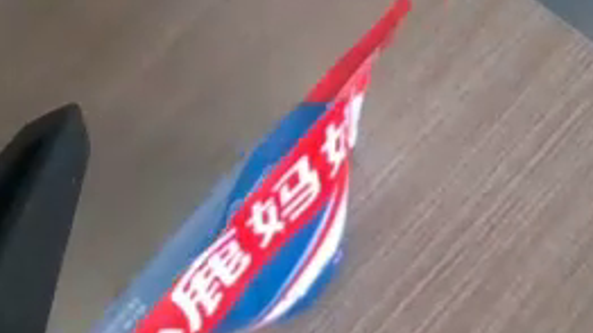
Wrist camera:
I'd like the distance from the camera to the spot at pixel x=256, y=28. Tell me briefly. Estimated at 15.6 inches.
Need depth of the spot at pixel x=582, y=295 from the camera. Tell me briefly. Looks like 13.4 inches.
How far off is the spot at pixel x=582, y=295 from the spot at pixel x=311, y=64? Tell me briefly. Approximately 6.9 inches.
